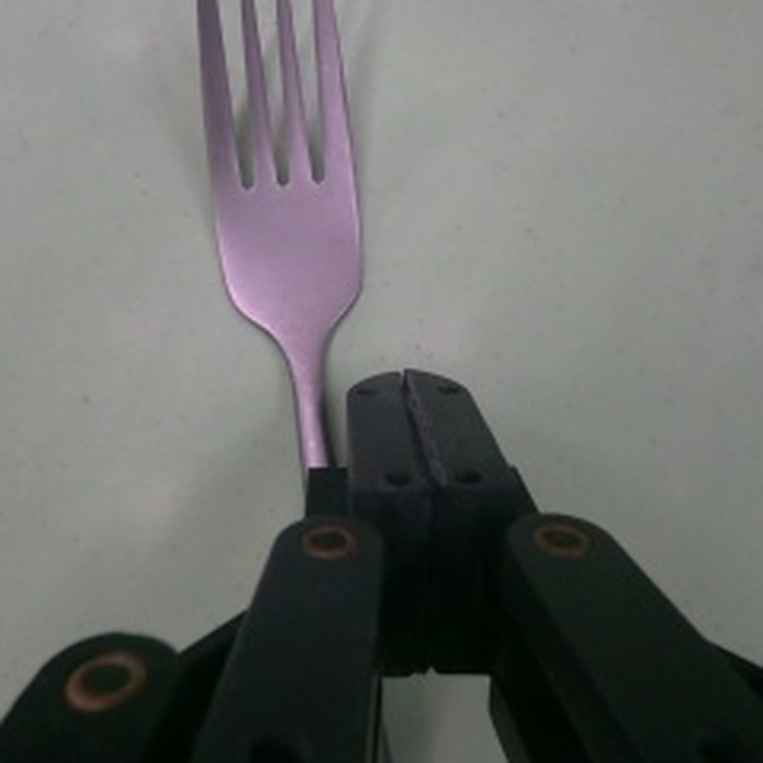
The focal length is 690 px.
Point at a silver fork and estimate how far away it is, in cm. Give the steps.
Location: (287, 240)
Edges: (216, 239), (362, 223)
Apparent span = sqrt((362 - 216)**2 + (239 - 223)**2) = 147 px
Physical span ~ 2.5 cm
Distance from the camera = focal length * physical span / apparent span = 690 * 2.5 / 147 = 11.7 cm
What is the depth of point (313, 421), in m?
0.11
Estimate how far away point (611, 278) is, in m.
0.12
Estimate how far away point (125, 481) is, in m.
0.11
